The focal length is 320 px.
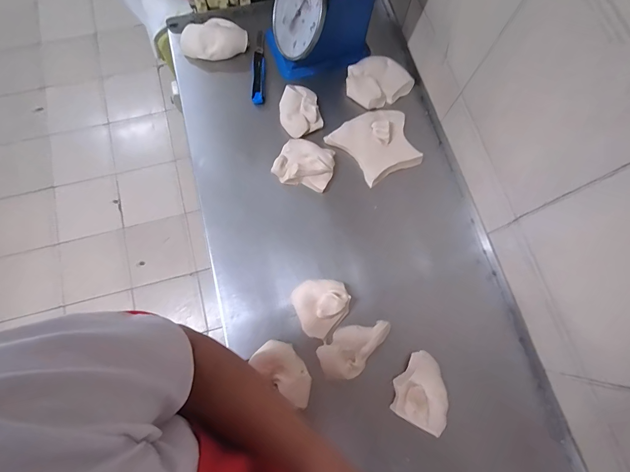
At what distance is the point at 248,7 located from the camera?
0.90 meters

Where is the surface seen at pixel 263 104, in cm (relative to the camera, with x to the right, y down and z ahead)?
(-13.1, -33.8, 83.3)

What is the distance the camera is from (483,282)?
0.73m

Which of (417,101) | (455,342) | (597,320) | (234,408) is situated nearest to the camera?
(234,408)

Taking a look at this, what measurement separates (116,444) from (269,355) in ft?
1.54

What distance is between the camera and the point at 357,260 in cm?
75.5

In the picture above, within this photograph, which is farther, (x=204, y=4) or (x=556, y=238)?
(x=204, y=4)

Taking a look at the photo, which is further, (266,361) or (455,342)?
(455,342)

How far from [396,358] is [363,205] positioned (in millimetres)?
352

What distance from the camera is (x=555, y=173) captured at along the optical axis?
529 millimetres

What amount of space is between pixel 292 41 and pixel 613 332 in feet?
2.86

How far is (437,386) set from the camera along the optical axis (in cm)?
64.7

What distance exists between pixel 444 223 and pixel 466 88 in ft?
0.97

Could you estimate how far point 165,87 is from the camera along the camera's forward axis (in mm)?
1742

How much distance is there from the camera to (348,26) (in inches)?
29.47

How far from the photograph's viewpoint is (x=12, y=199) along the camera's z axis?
1.61 meters

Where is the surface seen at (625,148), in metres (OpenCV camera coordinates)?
(0.395, -0.111, 0.413)

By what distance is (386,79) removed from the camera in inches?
32.61

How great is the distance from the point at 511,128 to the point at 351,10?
43.1 cm

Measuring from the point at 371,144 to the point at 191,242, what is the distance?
108.7 cm

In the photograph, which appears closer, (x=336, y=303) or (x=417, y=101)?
(x=336, y=303)

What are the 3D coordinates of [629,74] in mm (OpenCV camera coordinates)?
(376, -193, 388)

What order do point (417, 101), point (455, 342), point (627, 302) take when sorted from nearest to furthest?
point (627, 302) < point (455, 342) < point (417, 101)
